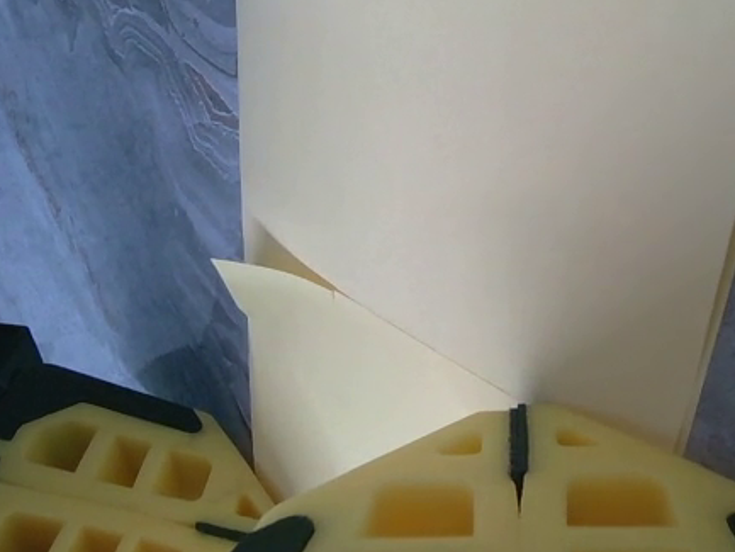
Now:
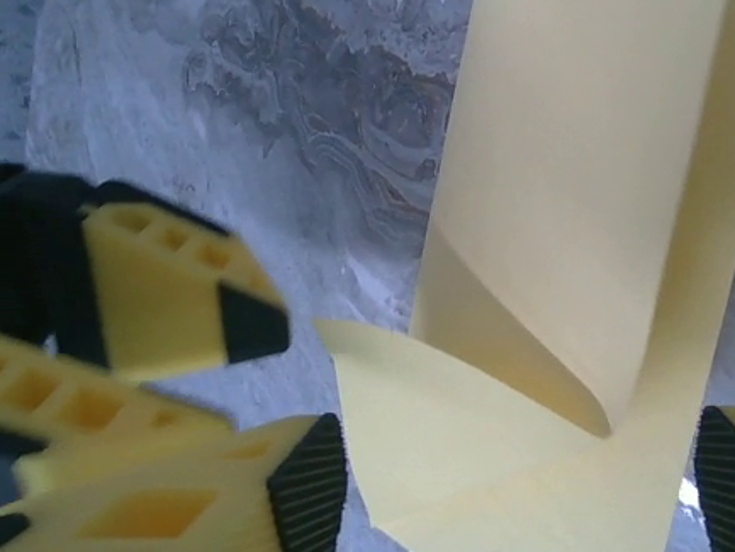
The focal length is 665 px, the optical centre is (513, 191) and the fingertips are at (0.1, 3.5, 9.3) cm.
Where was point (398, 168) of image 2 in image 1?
[214, 60]
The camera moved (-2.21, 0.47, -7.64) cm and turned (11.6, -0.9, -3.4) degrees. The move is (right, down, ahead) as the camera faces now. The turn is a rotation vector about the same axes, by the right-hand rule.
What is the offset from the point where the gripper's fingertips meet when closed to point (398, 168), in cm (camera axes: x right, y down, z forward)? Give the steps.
Match in image 1: (214, 60)
Lens distortion: small
With the camera's turn undone = (214, 60) rotated by (-11.6, 0.9, 3.4) degrees = (237, 180)
Parallax in x = 237 - 398 = -161 px
Pixels from centre = 237 - 513 = -276 px
Depth = (focal length * move right - pixels from centre * move ahead) / parallax = (665 * (-2.21) - (-276) * (-7.64)) / (-161) = (-1469.65 - 2108.64) / (-161) = -3578.29 / (-161) = 22.2 cm
Right of the camera = (x - centre x) * depth / focal length = (398 - 513) * 22.2 / 665 = -3.8 cm
Down from the camera = (y - centre y) * depth / focal length = (168 - 191) * 22.2 / 665 = -0.8 cm
From the fingertips = (right, down, depth) - fingertips = (-3.8, -0.8, 22.2) - (0.1, 3.5, 9.3) = (-3.9, -4.3, 12.9) cm
If I closed now, would that point be between the fingertips? no
